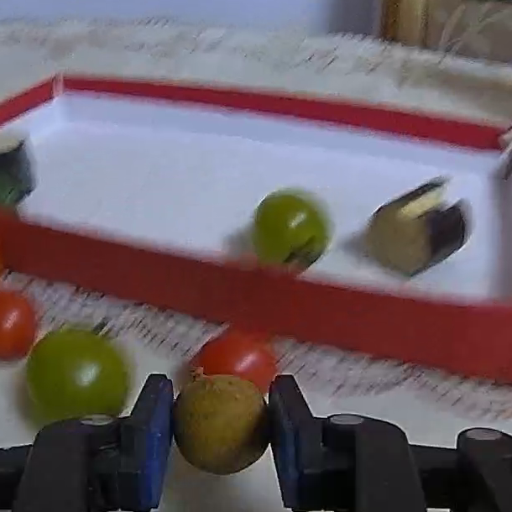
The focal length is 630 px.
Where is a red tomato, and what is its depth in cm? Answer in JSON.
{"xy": [237, 357], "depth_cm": 19.3}
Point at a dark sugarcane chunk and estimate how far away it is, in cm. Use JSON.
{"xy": [420, 227], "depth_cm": 24.9}
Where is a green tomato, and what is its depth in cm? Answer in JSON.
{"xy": [76, 373], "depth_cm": 17.8}
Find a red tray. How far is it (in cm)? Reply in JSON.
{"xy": [310, 298], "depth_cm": 21.3}
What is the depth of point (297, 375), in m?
0.214
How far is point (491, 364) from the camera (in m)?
0.202
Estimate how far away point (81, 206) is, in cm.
31.8
